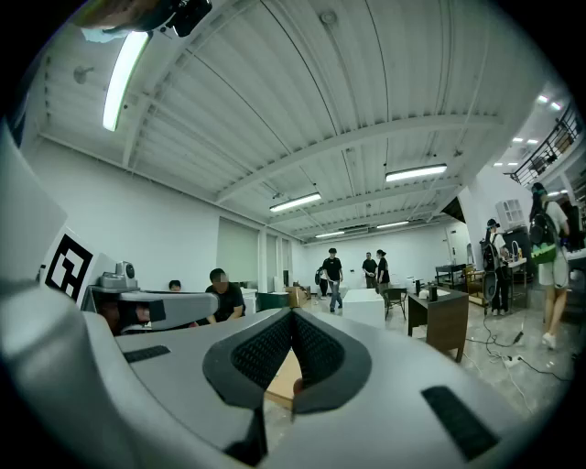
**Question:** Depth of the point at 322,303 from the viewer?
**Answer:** 452.9 centimeters

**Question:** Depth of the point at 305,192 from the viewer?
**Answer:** 303.4 centimeters

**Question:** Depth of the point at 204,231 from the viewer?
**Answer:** 262.7 centimeters

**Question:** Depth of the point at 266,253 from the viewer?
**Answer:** 457.9 centimeters

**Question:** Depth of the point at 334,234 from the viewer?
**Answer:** 513.6 centimeters

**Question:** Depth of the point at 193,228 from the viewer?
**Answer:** 241.7 centimeters

